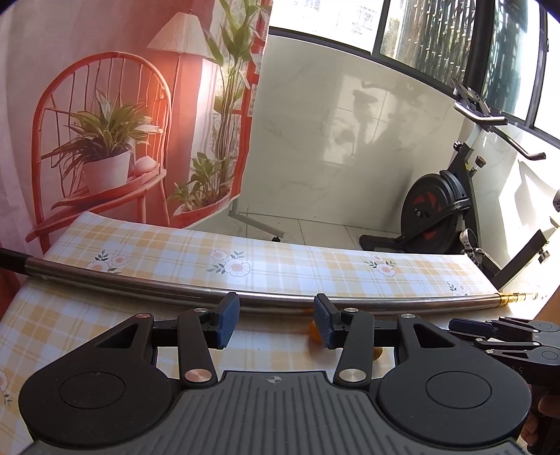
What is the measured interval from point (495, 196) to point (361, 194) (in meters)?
0.799

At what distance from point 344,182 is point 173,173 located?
3.225ft

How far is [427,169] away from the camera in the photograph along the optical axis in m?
1.386

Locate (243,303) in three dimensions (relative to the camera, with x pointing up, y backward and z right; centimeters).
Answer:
(-7.8, -30.2, -3.8)

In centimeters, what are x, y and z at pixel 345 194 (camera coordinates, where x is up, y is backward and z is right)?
(24.9, -147.0, 40.7)

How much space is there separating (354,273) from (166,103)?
62.5cm

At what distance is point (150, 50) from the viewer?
0.456 m

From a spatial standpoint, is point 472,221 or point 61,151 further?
point 472,221

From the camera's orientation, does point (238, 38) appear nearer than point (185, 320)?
No

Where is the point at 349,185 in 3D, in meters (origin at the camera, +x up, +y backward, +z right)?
(0.294, -1.441, 0.422)

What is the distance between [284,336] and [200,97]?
2.398 feet

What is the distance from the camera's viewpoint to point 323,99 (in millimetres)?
1155

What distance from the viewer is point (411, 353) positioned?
6.5cm

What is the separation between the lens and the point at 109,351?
62mm

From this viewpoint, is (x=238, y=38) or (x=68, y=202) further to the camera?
(x=238, y=38)

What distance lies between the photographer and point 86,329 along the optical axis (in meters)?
0.232

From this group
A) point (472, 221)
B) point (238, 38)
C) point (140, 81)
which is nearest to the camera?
point (140, 81)

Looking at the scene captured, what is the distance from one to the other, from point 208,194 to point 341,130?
2.521 feet

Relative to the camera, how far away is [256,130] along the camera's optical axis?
1.212m

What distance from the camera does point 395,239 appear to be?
1402mm

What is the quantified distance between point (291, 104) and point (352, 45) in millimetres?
518

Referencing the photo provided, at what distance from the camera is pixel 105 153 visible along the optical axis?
0.488 m

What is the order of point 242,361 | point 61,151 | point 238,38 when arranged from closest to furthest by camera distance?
point 242,361 → point 61,151 → point 238,38
